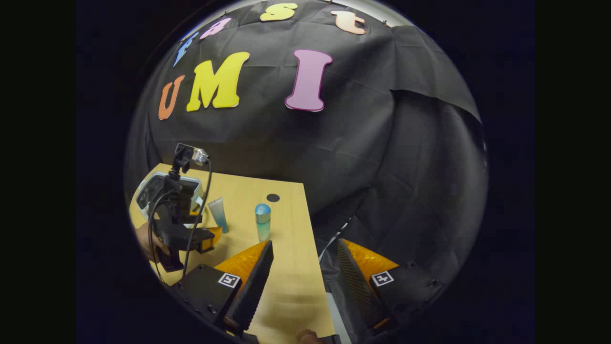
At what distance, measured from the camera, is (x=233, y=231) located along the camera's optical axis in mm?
474

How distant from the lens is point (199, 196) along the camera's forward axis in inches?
22.08

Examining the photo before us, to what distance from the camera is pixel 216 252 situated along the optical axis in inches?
15.12

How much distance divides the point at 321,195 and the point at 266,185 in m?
0.348

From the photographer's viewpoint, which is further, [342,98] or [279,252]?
[342,98]

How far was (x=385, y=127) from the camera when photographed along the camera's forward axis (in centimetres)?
72.9

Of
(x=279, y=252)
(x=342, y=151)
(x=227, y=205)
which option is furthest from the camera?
(x=342, y=151)

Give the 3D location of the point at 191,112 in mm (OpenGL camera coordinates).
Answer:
(-573, 428, -554)

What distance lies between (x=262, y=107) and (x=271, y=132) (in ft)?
0.484

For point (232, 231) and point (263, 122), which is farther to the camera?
point (263, 122)

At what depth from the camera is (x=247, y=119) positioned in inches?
25.32

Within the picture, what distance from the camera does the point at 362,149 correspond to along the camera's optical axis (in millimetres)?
798

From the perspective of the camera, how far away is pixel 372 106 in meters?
0.670

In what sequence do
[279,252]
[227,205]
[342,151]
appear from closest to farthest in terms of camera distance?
1. [279,252]
2. [227,205]
3. [342,151]

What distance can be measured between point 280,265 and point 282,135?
0.622 m

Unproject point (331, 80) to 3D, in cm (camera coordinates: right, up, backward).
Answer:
(13.2, 56.9, -57.3)

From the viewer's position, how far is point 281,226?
1.808ft

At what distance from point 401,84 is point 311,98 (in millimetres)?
521

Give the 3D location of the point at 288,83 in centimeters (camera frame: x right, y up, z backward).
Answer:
(-7.0, 52.9, -56.6)

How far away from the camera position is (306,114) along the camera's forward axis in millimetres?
667

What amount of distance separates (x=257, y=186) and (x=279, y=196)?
0.128 meters

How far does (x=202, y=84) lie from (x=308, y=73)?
0.534 metres

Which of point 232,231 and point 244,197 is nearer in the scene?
point 232,231
